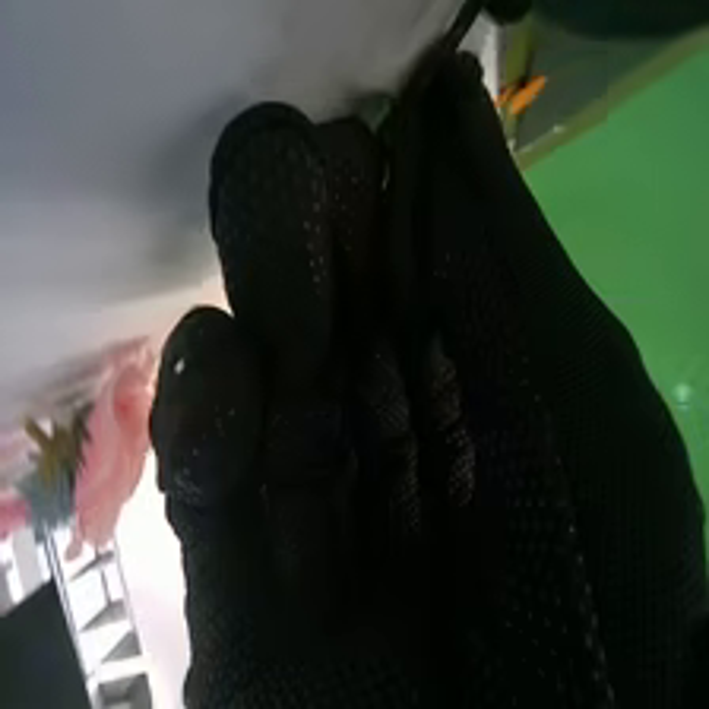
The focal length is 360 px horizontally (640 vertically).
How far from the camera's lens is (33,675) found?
0.620 m

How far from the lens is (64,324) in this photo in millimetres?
94

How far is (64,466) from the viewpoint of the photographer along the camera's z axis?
14.9 centimetres

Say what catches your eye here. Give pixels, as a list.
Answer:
- thin dark-green stem (463, 20)

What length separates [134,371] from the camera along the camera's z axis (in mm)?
137

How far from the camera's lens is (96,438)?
0.129 meters

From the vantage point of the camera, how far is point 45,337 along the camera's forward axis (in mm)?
96

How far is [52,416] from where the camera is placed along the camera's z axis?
0.156 metres
